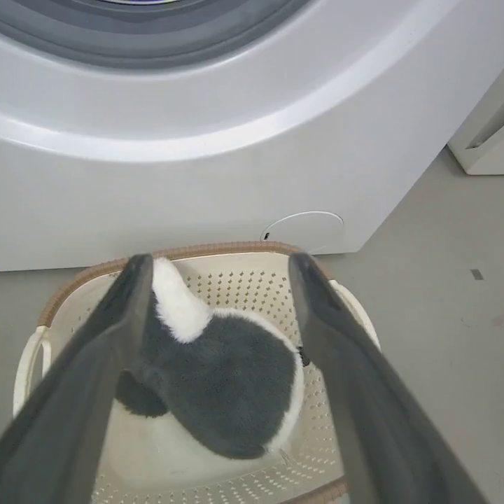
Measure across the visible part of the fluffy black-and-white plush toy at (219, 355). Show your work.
Actual size ≈ 12.6 cm
Edges: (184, 427), (241, 310)
Apparent size = √((241 − 184)² + (427 − 310)²) = 130 px
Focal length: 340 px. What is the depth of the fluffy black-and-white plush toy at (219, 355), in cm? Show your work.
Distance from the camera = focal length × actual size ÷ apparent size = 340 × 12.6 ÷ 130 = 33.0 cm
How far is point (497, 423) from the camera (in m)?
0.439
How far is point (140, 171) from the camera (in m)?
0.336
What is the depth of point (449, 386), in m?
0.462
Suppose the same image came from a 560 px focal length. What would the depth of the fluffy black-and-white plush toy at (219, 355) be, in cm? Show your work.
Distance from the camera = focal length × actual size ÷ apparent size = 560 × 12.6 ÷ 130 = 54.3 cm
